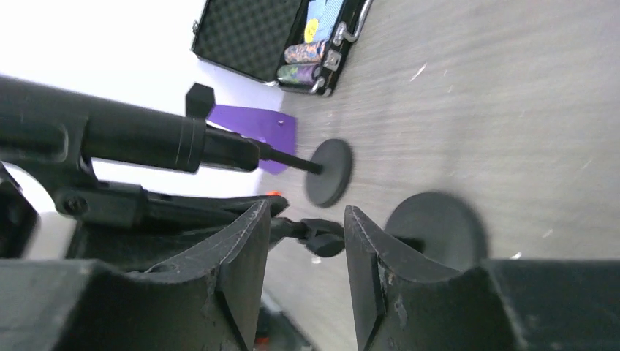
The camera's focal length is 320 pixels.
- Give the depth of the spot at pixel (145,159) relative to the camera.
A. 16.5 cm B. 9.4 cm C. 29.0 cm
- A.
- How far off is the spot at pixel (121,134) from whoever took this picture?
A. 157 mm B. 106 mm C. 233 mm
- A.
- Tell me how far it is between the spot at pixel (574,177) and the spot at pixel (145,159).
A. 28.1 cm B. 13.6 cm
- A.
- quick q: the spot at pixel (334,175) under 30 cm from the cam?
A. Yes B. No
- B.
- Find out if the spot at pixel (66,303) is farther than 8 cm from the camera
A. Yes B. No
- B.
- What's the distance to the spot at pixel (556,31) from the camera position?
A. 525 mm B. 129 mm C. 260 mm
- C.
